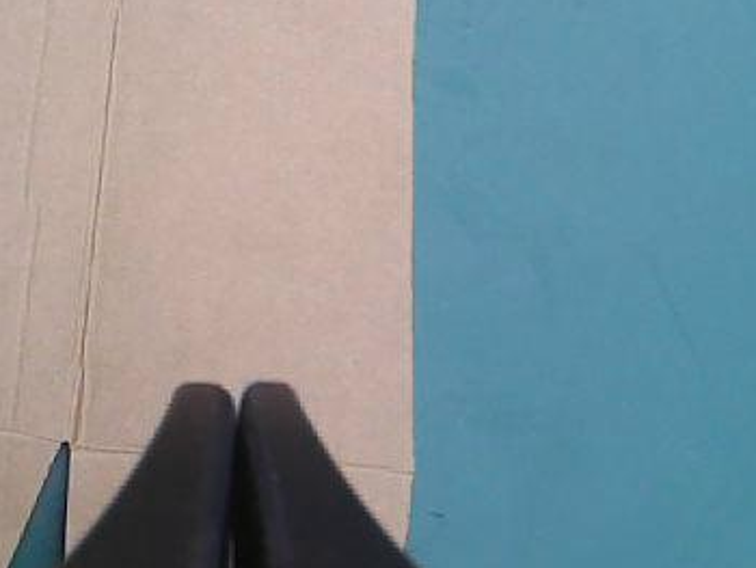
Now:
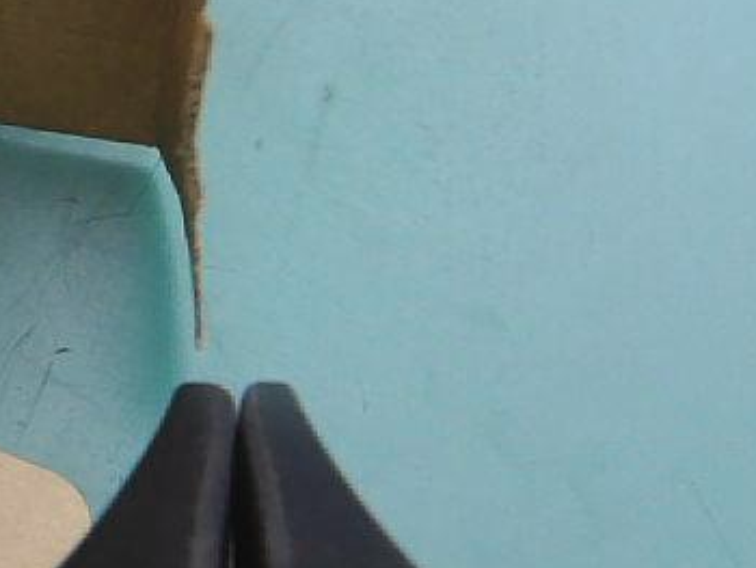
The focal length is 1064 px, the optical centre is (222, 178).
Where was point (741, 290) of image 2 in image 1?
[727, 72]
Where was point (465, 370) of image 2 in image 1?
[431, 142]
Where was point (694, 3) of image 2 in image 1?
out of view
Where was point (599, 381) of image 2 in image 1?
[569, 159]
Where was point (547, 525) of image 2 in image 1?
[502, 302]
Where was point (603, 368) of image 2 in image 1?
[575, 146]
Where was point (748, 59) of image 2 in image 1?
out of view
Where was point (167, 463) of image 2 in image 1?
on the gripper
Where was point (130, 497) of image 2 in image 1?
on the gripper
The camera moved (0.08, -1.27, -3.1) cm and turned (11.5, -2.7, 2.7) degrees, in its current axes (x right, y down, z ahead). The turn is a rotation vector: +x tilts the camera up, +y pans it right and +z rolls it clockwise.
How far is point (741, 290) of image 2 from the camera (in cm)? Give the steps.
In image 1: (727, 72)
Lens distortion: small
With the camera's turn undone = (727, 72) rotated by (-11.5, 2.7, -2.7) degrees = (788, 261)
Parallax in x = 788 - 741 = 47 px
Pixels from centre = 788 - 222 = 566 px
Depth = (focal length · move right - pixels from centre · move ahead) / parallax = (1064 · 0.08 - 566 · (-3.1)) / 47 = (85.12 - (-1754.6)) / 47 = 1839.72 / 47 = 39.1 cm
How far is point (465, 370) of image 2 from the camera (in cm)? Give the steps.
In image 1: (431, 142)
Lens distortion: small
With the camera's turn undone = (431, 142) rotated by (-11.5, 2.7, -2.7) degrees = (490, 347)
Parallax in x = 490 - 465 = 25 px
Pixels from centre = 490 - 222 = 268 px
Depth = (focal length · move right - pixels from centre · move ahead) / parallax = (1064 · 0.08 - 268 · (-3.1)) / 25 = (85.12 - (-830.8)) / 25 = 915.92 / 25 = 36.6 cm
